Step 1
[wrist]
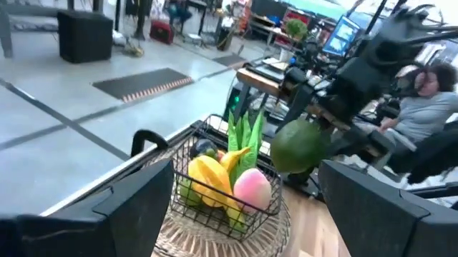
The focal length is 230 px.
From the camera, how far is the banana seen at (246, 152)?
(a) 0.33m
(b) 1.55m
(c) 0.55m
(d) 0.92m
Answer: c
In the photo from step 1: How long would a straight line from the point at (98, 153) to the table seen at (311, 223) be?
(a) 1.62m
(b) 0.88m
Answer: a
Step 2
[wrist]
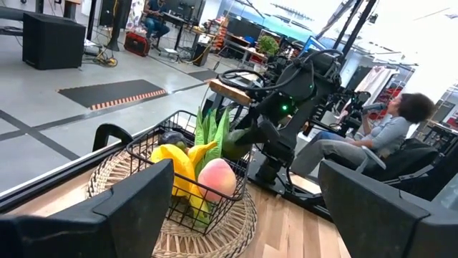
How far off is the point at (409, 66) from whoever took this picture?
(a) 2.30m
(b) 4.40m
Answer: b
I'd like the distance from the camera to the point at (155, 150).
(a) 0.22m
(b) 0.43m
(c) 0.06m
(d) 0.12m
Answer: b
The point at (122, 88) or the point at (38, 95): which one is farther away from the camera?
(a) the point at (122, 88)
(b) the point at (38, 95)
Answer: a
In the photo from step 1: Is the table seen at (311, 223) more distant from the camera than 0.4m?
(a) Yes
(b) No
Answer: a
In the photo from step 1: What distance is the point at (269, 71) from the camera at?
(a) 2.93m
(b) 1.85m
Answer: b
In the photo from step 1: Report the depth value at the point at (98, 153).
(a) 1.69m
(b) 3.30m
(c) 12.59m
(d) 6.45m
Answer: a
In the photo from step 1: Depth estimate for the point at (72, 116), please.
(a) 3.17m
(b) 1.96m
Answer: b
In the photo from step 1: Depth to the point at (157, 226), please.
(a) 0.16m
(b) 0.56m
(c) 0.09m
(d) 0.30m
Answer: c
